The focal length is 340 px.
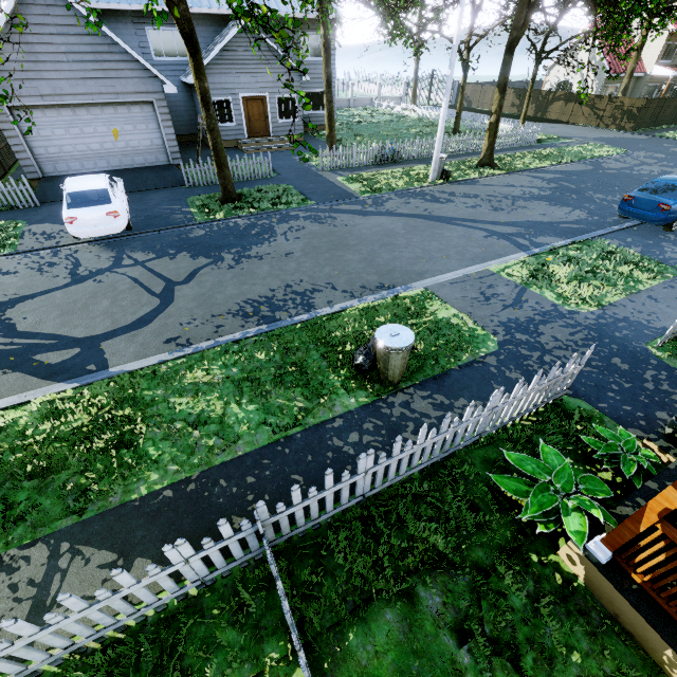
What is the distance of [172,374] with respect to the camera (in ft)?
21.1

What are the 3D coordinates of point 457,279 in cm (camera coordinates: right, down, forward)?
(324, -160, 922)

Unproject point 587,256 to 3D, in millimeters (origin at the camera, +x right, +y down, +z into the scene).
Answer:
(7388, -2431, 10039)

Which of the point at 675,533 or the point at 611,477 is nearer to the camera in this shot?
the point at 675,533

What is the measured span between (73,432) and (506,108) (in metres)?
45.8

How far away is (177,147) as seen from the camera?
15547mm

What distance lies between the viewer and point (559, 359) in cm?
664

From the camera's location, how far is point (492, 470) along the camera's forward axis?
4723 millimetres

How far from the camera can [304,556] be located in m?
3.99

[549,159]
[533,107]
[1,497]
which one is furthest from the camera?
[533,107]

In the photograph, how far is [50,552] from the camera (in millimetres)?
4023

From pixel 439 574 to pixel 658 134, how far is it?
36.9 meters

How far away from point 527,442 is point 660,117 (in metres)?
38.6

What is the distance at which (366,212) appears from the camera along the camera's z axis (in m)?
13.2

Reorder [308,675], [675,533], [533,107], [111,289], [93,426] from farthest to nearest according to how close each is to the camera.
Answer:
[533,107], [111,289], [93,426], [675,533], [308,675]

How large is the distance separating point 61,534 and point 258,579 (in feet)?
8.36

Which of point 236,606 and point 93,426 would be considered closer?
point 236,606

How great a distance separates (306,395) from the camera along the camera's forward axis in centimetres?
595

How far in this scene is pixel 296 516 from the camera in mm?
3809

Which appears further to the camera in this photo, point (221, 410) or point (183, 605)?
point (221, 410)

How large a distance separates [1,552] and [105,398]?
2.40 metres

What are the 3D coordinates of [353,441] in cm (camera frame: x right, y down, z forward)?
(24, 158, 520)

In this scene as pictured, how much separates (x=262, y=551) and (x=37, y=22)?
18221 mm
